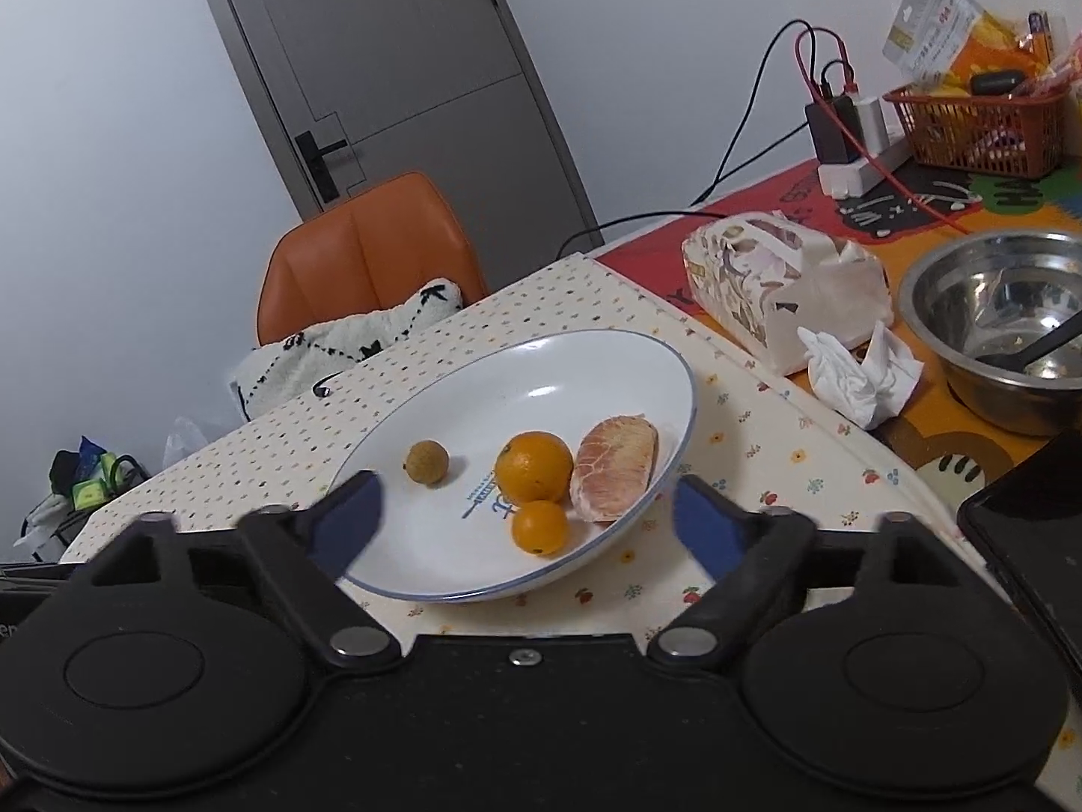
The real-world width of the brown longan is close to 3 centimetres.
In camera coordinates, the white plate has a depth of 26 centimetres.
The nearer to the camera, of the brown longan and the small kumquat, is the small kumquat.
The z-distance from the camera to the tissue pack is 27 centimetres.
